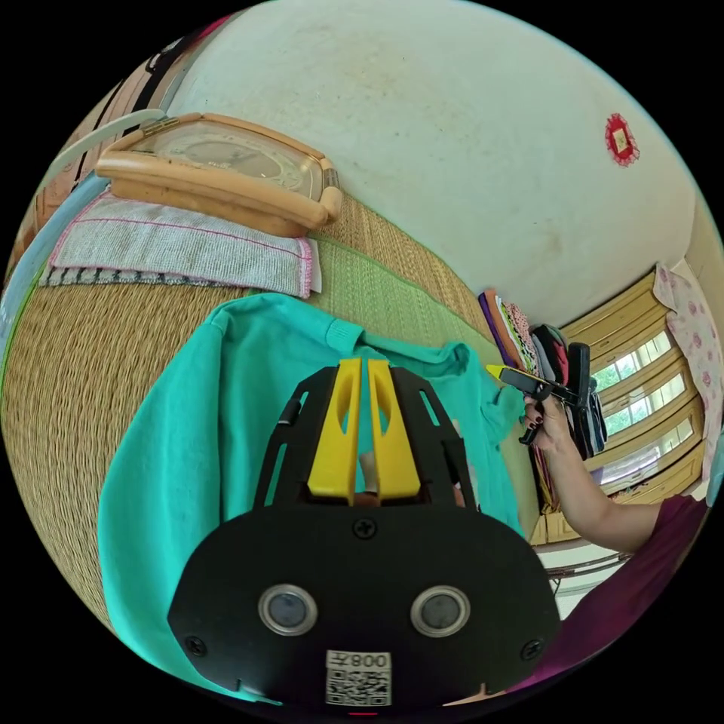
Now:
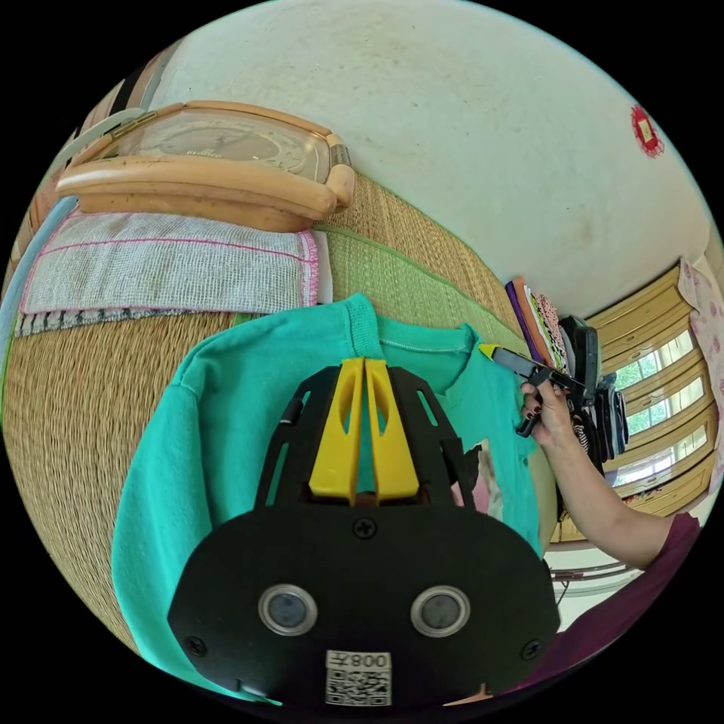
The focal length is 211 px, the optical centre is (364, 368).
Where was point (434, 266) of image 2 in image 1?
[407, 274]
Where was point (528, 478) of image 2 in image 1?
[501, 462]
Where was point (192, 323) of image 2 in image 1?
[214, 293]
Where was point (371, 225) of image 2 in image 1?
[353, 237]
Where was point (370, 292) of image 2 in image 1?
[351, 288]
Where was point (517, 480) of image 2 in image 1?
[490, 461]
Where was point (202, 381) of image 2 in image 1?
[227, 325]
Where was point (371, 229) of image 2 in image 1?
[353, 240]
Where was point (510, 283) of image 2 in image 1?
[483, 294]
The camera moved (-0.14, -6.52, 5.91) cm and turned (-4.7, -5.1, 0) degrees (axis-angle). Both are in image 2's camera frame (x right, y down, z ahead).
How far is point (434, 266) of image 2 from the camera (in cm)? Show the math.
In image 1: (407, 274)
Lens distortion: too large to triangulate
Depth ≈ 47.7 cm
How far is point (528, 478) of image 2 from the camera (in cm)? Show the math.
In image 1: (501, 462)
Lens distortion: too large to triangulate
Depth ≈ 41.3 cm
